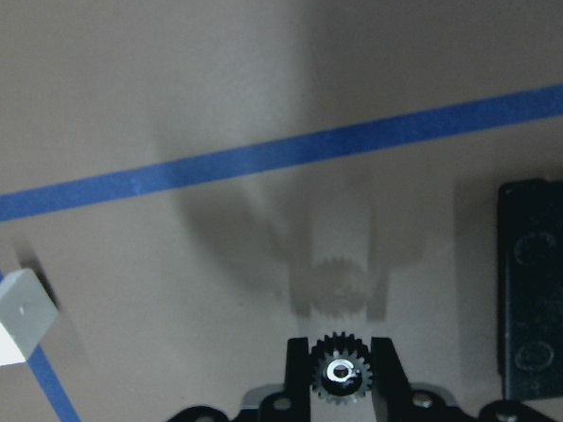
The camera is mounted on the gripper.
the gear located at (x=342, y=372) distance (gripper tips) ... 1.1 cm
